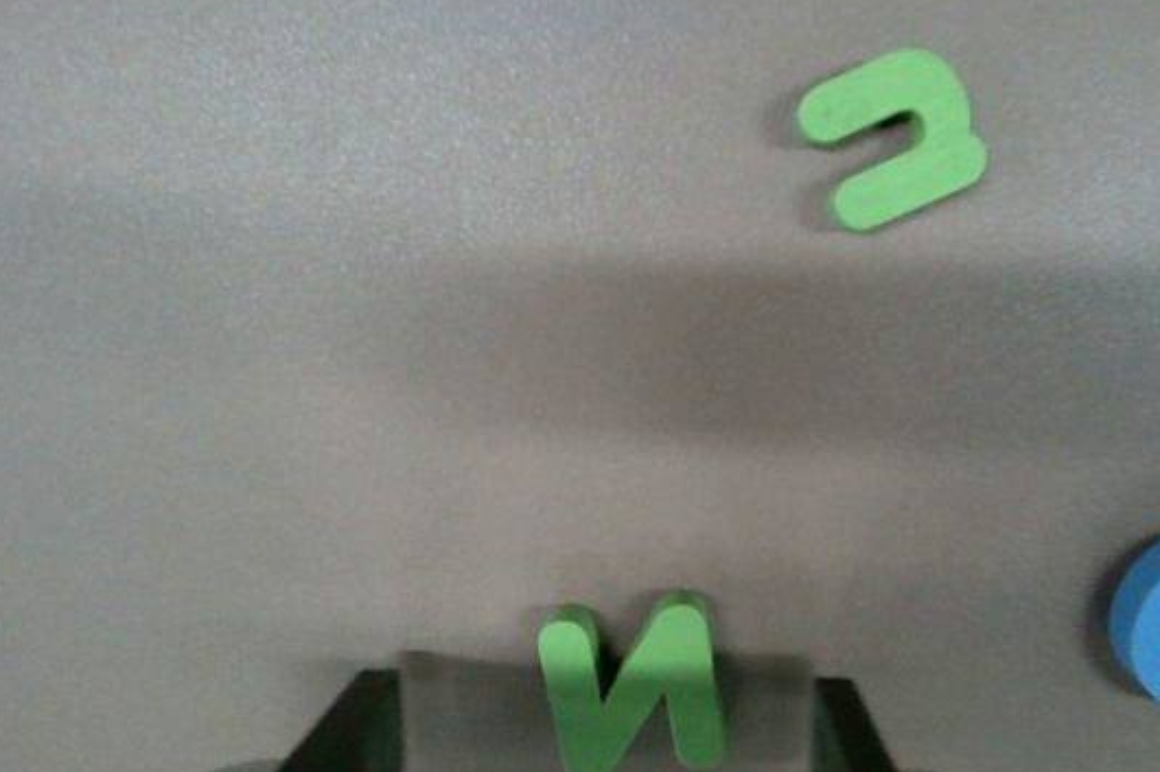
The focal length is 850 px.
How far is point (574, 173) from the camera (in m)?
0.138
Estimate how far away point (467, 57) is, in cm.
13.5
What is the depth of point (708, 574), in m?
0.151
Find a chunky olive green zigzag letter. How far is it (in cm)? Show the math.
Location: (668, 663)
Edge pixels: (549, 699), (714, 676)
Size in the image = √((714 - 549)² + (699 - 676)²) = 167 px
True size ≈ 2.9 cm
Depth = focal length × true size / size in the image = 850 × 2.9 / 167 = 14.8 cm
